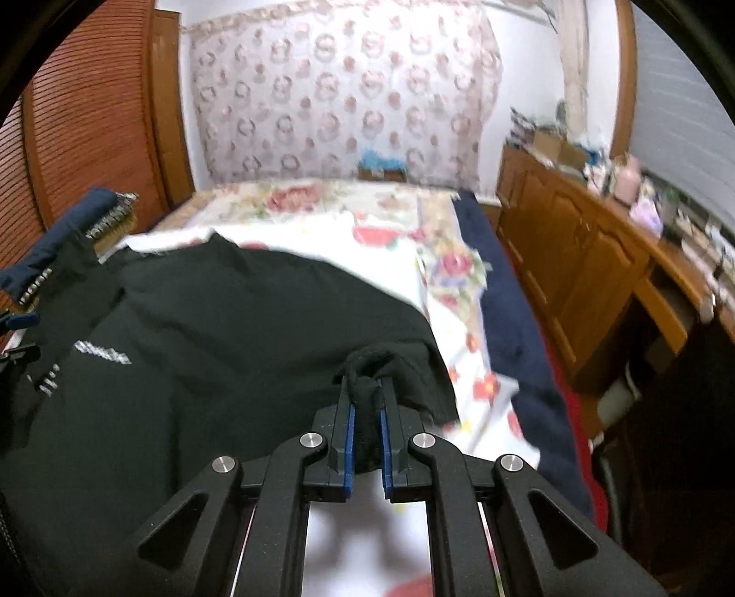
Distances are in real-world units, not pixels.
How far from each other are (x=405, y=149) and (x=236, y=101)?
50.05 inches

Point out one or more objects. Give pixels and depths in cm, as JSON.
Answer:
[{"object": "floral bedsheet", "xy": [391, 239], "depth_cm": 41.4}]

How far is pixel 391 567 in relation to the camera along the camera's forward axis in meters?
0.119

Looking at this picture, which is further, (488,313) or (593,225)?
(593,225)

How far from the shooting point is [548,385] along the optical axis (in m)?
0.449

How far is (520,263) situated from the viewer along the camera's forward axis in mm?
1617

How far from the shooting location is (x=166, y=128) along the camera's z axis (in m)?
1.468

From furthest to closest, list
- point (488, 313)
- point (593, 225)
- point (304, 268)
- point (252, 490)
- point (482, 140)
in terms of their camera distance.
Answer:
1. point (482, 140)
2. point (593, 225)
3. point (488, 313)
4. point (304, 268)
5. point (252, 490)

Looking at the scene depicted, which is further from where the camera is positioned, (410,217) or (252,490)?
(410,217)

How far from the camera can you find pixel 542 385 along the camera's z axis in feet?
1.474

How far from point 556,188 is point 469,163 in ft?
2.490

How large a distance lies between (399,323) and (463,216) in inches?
40.58

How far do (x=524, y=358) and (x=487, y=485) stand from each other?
0.528 metres

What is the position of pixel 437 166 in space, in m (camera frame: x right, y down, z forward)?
(0.479, -0.907, 1.826)

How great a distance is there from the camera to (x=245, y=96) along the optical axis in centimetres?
158.4

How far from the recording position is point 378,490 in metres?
0.162

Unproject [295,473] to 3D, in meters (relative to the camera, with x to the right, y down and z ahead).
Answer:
(-0.019, 0.045, 0.065)

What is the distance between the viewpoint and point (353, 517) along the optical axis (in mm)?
146
